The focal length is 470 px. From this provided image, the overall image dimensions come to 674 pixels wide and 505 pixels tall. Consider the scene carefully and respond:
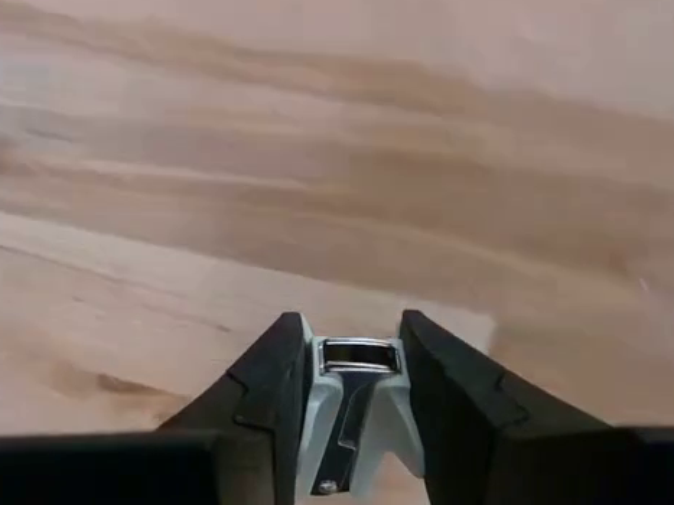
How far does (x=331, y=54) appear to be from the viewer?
0.359 feet

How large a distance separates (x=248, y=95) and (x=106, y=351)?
0.089m

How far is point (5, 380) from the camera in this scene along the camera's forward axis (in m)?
0.146

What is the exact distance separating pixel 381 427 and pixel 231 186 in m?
0.069

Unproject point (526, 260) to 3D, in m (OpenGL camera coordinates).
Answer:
(0.047, -0.002, -0.119)

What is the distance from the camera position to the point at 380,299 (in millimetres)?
125

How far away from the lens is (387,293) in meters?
0.125

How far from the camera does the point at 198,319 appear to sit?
13.3cm

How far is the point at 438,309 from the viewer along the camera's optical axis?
12.5cm

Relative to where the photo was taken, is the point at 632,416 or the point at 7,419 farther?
the point at 7,419

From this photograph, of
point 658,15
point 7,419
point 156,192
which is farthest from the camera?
point 7,419

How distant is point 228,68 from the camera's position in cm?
11.3

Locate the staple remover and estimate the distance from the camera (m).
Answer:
(344,401), 0.091 m

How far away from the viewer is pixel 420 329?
0.310ft

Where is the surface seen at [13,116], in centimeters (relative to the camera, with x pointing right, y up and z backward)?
(-8.9, 3.7, -12.1)

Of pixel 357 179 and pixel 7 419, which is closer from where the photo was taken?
pixel 357 179
